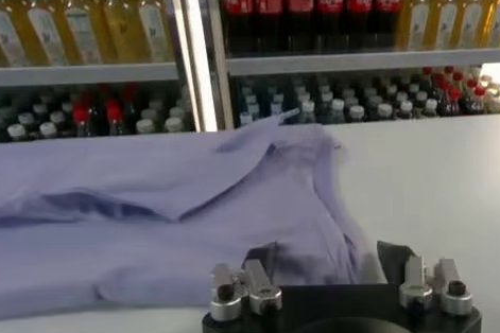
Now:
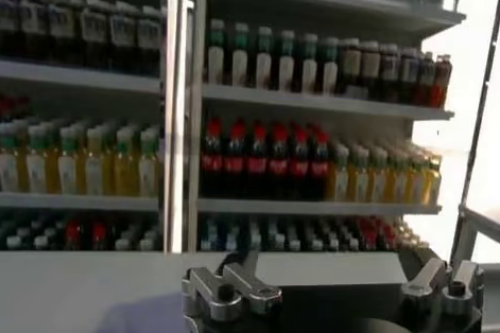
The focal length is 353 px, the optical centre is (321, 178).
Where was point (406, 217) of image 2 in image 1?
[489, 69]
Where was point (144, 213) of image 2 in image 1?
[164, 84]
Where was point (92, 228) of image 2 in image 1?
[106, 109]
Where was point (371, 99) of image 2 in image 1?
out of view
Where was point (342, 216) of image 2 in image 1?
[411, 71]
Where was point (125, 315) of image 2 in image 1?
[144, 263]
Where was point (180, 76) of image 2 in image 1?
out of view
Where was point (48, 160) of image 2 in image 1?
[15, 17]
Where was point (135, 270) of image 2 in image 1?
[152, 169]
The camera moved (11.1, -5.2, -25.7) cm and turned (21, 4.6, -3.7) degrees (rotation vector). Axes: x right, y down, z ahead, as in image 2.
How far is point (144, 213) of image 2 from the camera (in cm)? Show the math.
Same point in image 1: (164, 84)
Lens distortion: small
With the camera's turn undone = (164, 84) rotated by (-21, -4.6, 3.7) degrees = (137, 204)
Disparity in y = 204 - 213 = -9 px, too small to triangulate
Depth ≈ 128.1 cm
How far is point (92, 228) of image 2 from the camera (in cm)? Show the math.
Same point in image 1: (106, 109)
Lens distortion: small
With the camera's turn undone = (106, 109) rotated by (-21, -4.6, 3.7) degrees = (69, 224)
Disparity in x = 69 - 92 = -23 px
Pixels from centre = 69 - 321 = -252 px
Depth = (focal length * move right - pixels from centre * move ahead) / disparity = (353 * 11.1 - (-252) * (-25.7)) / (-23) = (3918.3 - 6476.4) / (-23) = -2558.1 / (-23) = 111.2 cm
